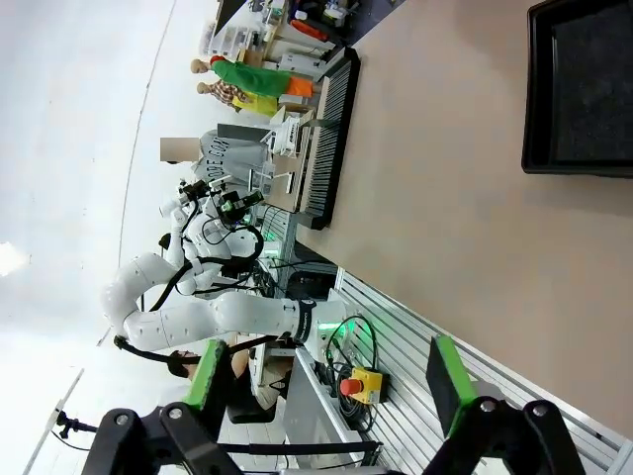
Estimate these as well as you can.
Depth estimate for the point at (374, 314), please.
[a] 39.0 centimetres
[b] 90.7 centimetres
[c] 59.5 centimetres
b

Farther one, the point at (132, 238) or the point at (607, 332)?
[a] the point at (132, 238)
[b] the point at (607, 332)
a

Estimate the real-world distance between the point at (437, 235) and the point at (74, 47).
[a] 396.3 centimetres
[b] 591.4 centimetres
b

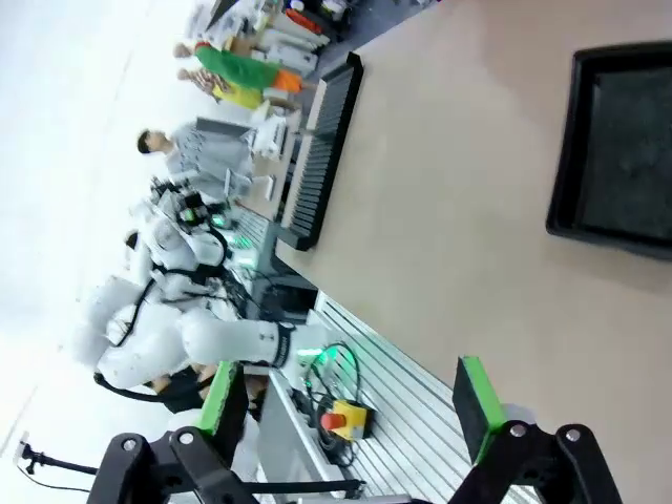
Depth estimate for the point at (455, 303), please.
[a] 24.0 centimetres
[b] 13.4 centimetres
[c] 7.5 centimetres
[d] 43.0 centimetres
d

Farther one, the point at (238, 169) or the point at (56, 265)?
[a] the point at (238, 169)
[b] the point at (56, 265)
b

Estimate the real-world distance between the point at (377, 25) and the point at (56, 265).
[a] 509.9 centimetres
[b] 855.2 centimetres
a

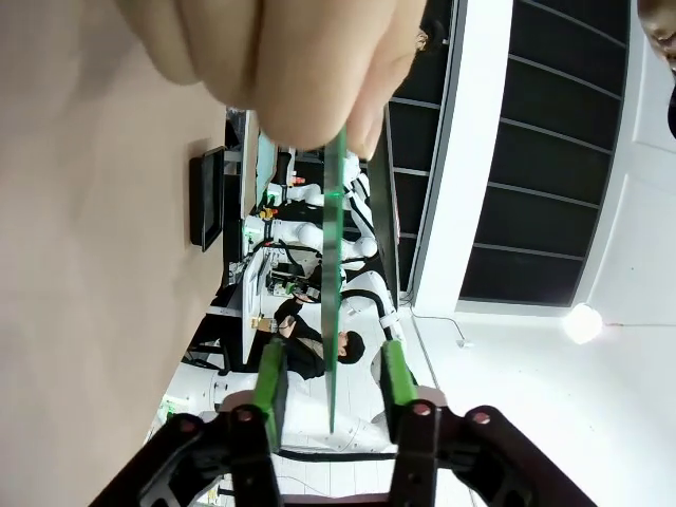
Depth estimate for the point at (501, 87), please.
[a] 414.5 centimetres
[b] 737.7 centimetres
a

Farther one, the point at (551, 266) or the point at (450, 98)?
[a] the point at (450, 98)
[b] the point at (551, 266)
b

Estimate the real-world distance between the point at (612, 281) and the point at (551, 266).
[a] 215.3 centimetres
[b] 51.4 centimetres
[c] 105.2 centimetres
c

